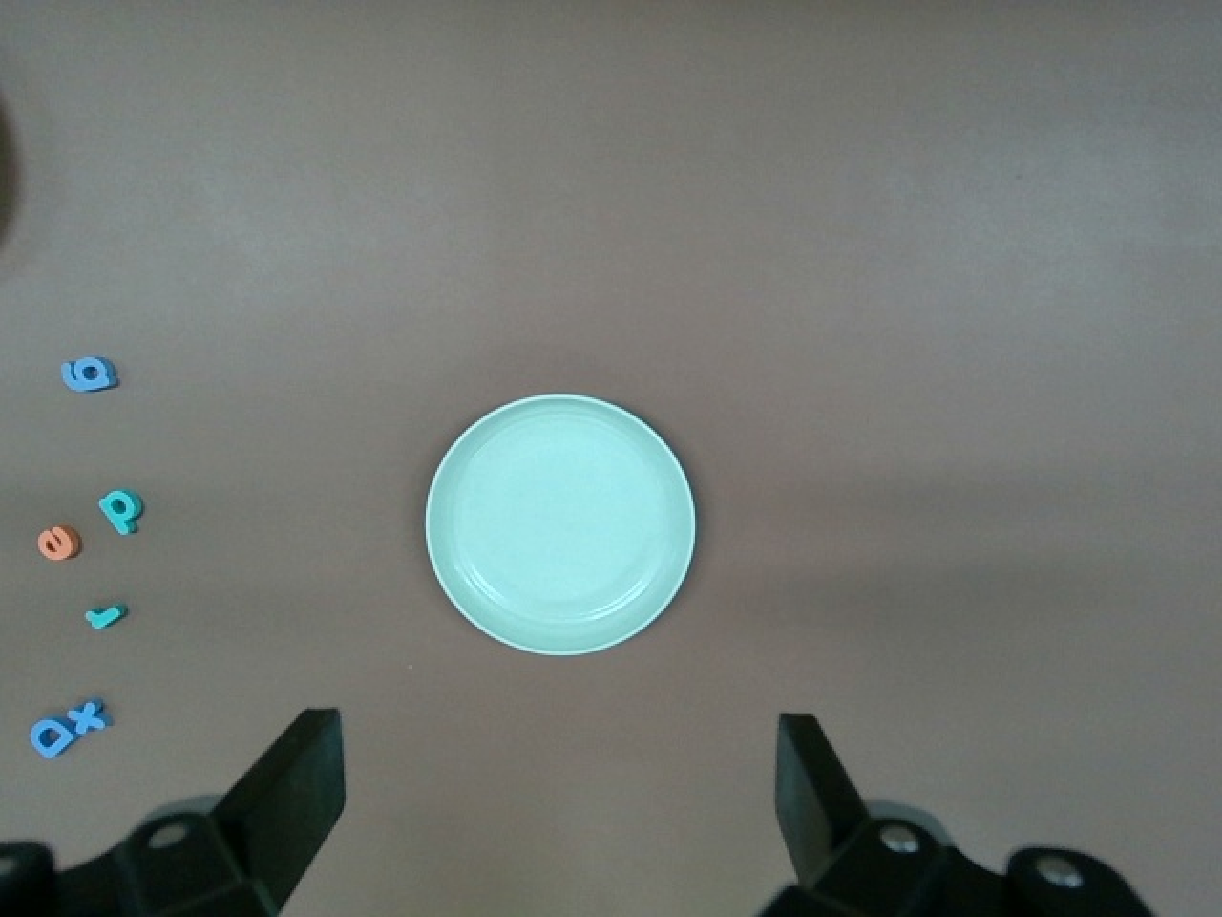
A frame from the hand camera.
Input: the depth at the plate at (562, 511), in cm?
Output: 56.2cm
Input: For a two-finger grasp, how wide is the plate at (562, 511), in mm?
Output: 198mm
